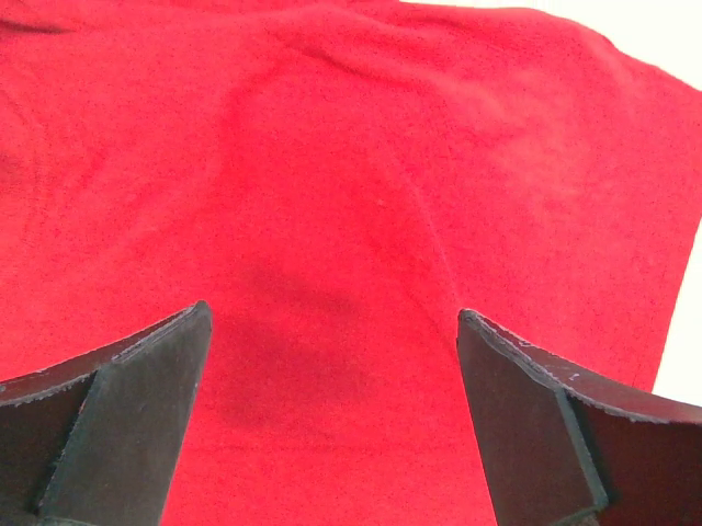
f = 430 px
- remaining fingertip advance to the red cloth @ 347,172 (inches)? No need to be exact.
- Roughly 6 inches.
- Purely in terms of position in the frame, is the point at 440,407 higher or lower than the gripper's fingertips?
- Lower.
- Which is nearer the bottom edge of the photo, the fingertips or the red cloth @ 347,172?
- The fingertips.
